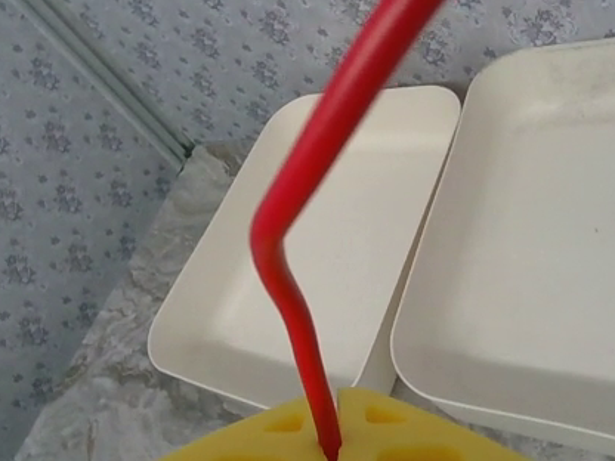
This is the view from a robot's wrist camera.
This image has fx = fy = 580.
Q: From the camera, how far is the surface at column 77, row 64? Use meters. Roughly is fine.
A: approximately 0.82 metres
Q: Relative to the camera, is the surface at column 580, row 2 farther off than the surface at column 74, row 319?
A: no
Q: Between the surface at column 466, row 387 and the surface at column 65, row 141, which is further from where the shot was taken?
A: the surface at column 65, row 141
